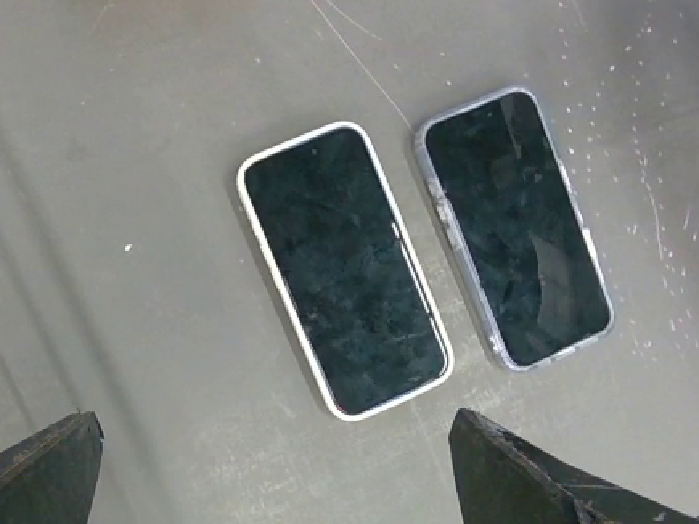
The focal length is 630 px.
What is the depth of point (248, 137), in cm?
33.9
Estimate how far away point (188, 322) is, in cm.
33.8
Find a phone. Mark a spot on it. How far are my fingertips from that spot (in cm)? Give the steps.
Where the fingertips would meet: at (272, 429), depth ~ 14.9 cm
Phone: at (318, 203), depth ~ 33.3 cm
Forward = object depth - fingertip depth = 33.3 - 14.9 = 18.4 cm
Right of the fingertips ~ 2.6 cm
Down from the fingertips ~ -9.6 cm
Total distance = sqrt(forward**2 + right**2 + down**2) = sqrt(18.4**2 + 2.6**2 + (-9.6)**2) = 20.9 cm
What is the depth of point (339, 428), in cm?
35.0
